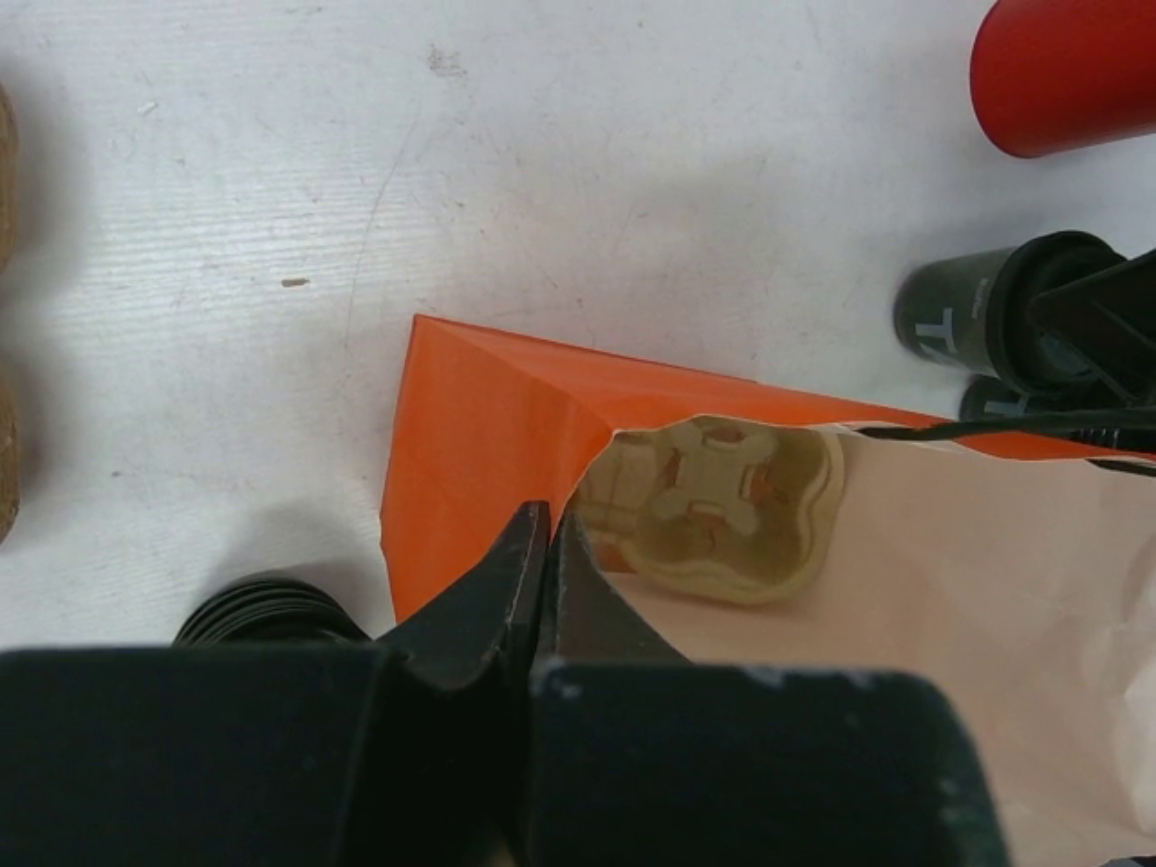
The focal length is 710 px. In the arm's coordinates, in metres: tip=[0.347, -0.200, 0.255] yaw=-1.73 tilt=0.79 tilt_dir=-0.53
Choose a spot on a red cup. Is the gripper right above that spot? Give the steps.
Red cup: at (1061, 67)
Spot straight below the gripper: (415, 404)
Error right in the image ≈ 0.350 m
Error up in the image ≈ 0.185 m
Image right, in the arm's axes = (cos(yaw), sin(yaw)) = (cos(-1.73), sin(-1.73)) = (-0.159, -0.987)
Image up, in the arm's axes = (-sin(yaw), cos(yaw)) = (0.987, -0.159)
Move = error right × image right + error up × image up = 0.350 × (-0.159, -0.987) + 0.185 × (0.987, -0.159) = (0.127, -0.375) m
Goal = tip + move = (0.347, -0.200) + (0.127, -0.375) = (0.474, -0.575) m
Distance to move = √(0.127² + (-0.375)²) = 0.396 m
Lined up (within 0.02 m)? 0.396 ≥ 0.02, so no
